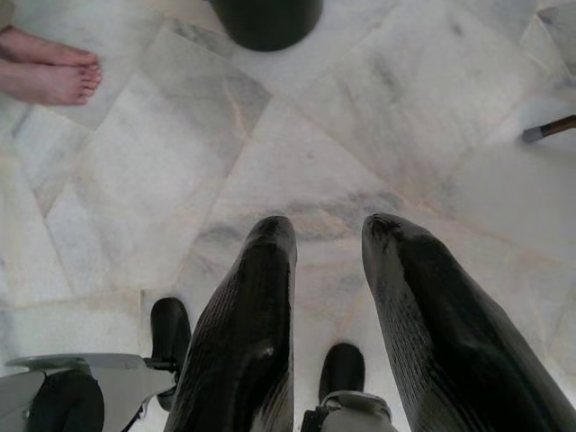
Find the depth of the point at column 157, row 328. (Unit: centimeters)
58.4
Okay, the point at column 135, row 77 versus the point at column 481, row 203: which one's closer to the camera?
point at column 481, row 203
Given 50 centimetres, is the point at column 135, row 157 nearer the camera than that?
No
